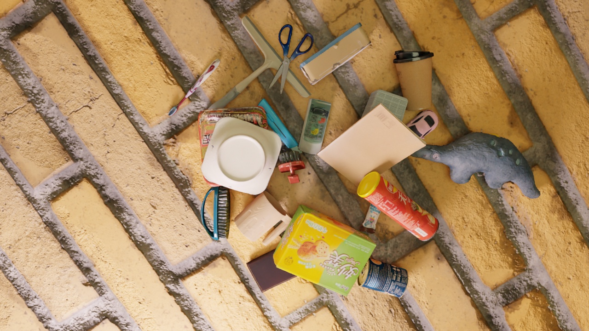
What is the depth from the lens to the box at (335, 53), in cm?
99.4
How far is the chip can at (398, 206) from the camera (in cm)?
103.7
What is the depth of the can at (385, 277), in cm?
108.0
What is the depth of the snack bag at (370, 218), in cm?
108.0
